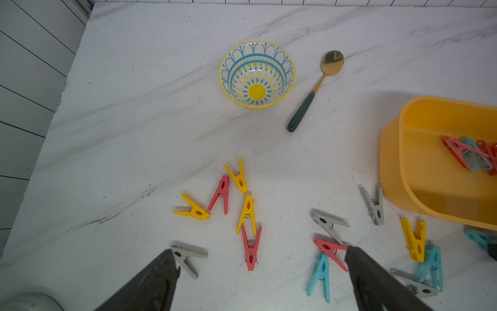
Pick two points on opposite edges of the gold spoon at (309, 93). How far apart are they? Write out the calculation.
Physical size ≈ 17.3 cm
Edge pixels: (287, 127), (339, 52)
Size in pixels = √((339 - 287)² + (127 - 52)²) = 91 px
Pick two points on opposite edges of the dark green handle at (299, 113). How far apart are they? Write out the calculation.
Physical size ≈ 8.5 cm
Edge pixels: (288, 131), (313, 92)
Size in pixels = √((313 - 288)² + (131 - 92)²) = 46 px
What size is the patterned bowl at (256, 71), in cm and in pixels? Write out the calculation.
Physical size ≈ 12.0 cm
Edge pixels: (219, 74), (294, 74)
Size in pixels = 294 - 219 = 75 px
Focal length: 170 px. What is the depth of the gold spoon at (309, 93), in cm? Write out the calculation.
Depth = focal length × physical size / size in pixels = 170 × 17.3 / 91 = 32.3 cm
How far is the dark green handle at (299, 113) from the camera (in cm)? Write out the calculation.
Depth = focal length × physical size / size in pixels = 170 × 8.5 / 46 = 31.4 cm
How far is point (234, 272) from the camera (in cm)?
24.9
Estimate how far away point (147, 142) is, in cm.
30.0
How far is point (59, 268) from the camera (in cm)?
25.0
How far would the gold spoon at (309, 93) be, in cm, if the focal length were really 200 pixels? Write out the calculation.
Depth = focal length × physical size / size in pixels = 200 × 17.3 / 91 = 38.0 cm
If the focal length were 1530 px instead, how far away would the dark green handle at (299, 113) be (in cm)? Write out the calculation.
Depth = focal length × physical size / size in pixels = 1530 × 8.5 / 46 = 282.7 cm
